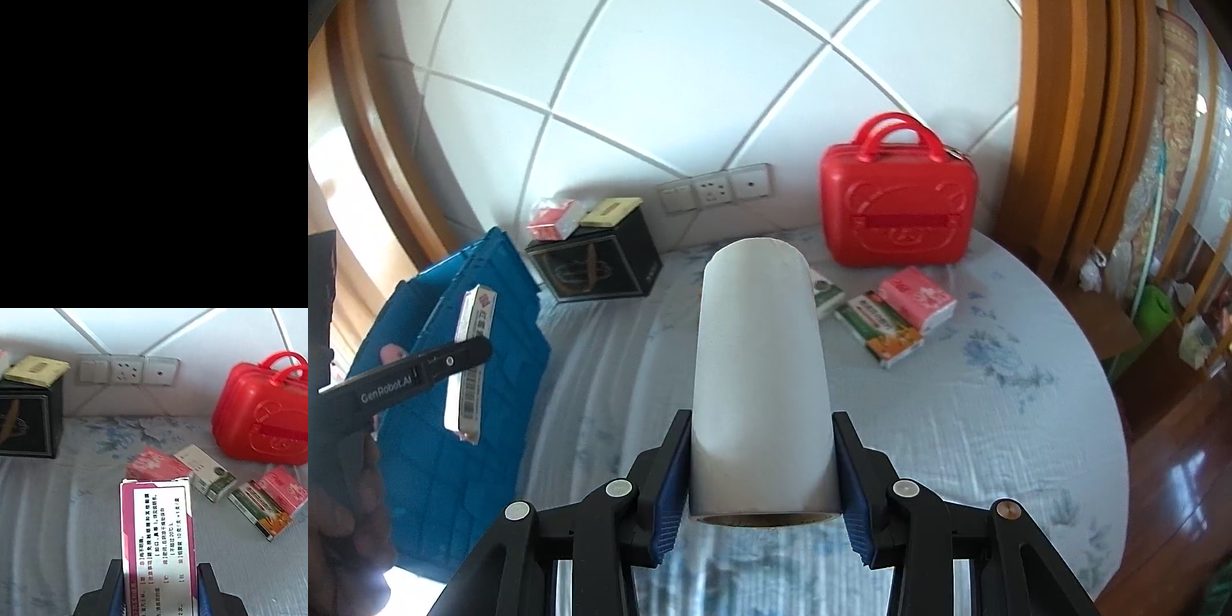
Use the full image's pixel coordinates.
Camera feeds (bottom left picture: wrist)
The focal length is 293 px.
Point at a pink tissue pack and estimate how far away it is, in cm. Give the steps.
Position in the image: (156, 465)
Edge pixels: (129, 463), (184, 463)
Span in pixels = 184 − 129 = 55 px
Physical span ≈ 11.3 cm
Depth = focal length × physical span ÷ span in pixels = 293 × 11.3 ÷ 55 = 60.2 cm
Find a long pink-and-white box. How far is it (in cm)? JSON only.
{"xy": [159, 583], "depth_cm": 10.7}
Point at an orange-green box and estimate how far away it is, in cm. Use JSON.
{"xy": [260, 510], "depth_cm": 61.7}
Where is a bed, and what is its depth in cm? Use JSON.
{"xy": [45, 536], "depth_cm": 49.7}
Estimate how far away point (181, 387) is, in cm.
73.7
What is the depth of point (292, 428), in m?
0.638
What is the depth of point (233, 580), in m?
0.518
